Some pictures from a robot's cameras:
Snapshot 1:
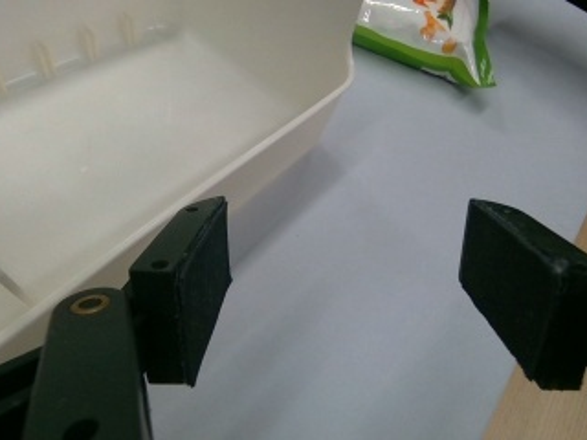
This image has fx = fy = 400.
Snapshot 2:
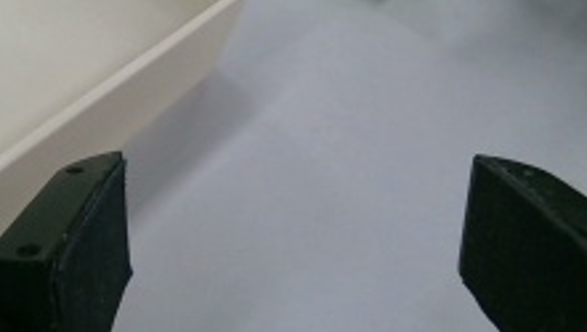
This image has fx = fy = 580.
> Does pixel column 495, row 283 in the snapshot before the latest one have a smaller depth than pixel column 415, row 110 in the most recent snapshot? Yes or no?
yes
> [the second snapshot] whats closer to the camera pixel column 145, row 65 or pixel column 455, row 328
pixel column 145, row 65
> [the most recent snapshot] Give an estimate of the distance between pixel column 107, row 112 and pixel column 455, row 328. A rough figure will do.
131 millimetres
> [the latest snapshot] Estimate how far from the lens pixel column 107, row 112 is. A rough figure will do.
144 millimetres
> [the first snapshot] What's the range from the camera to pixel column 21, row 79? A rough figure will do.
201 millimetres
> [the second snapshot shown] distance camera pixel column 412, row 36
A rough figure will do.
272 millimetres
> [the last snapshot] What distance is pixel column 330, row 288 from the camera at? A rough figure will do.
186 millimetres
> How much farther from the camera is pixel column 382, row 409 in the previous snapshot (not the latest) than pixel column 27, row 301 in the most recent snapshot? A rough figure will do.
91 millimetres
